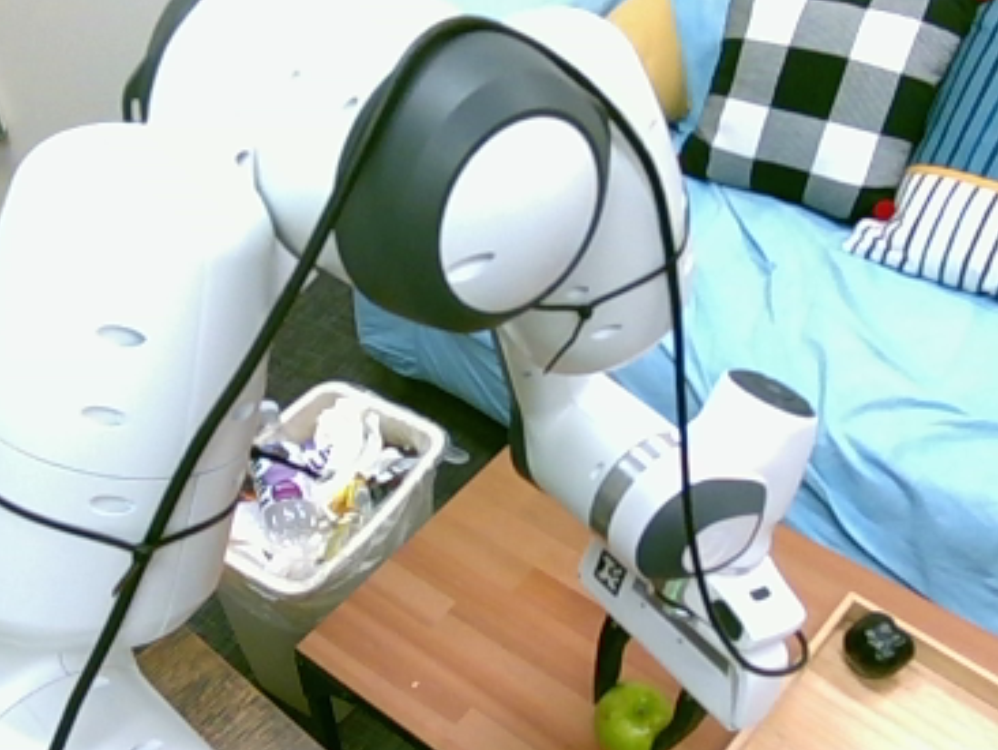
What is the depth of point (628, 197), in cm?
48.4
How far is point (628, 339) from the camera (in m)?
0.55
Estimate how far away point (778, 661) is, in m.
0.81
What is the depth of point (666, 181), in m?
0.50
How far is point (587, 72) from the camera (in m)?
0.45
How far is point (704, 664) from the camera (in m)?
0.84
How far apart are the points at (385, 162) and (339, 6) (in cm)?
7.9
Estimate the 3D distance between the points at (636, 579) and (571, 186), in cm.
56.7
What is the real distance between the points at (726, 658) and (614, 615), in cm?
12.8
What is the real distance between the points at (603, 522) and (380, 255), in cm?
40.3
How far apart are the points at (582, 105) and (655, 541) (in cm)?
38.4
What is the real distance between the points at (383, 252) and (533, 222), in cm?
5.2
